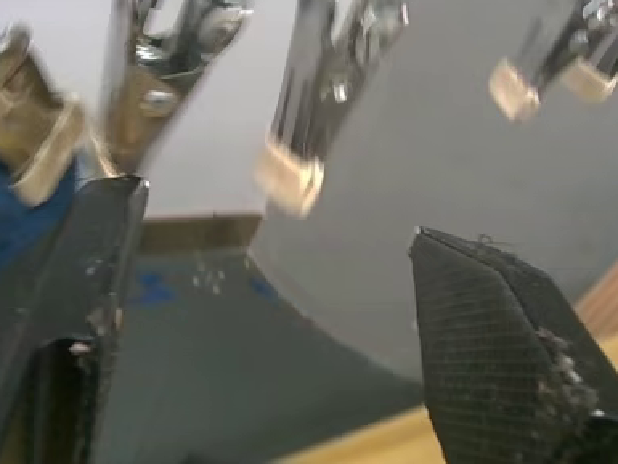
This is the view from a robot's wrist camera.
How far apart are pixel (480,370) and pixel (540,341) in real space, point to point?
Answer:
Approximately 0.011 meters.
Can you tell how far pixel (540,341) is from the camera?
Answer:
Approximately 0.076 meters.
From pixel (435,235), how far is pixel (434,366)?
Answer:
Approximately 0.022 meters.
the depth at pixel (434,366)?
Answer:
Approximately 0.096 meters.
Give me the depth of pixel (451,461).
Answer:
Approximately 0.087 meters.
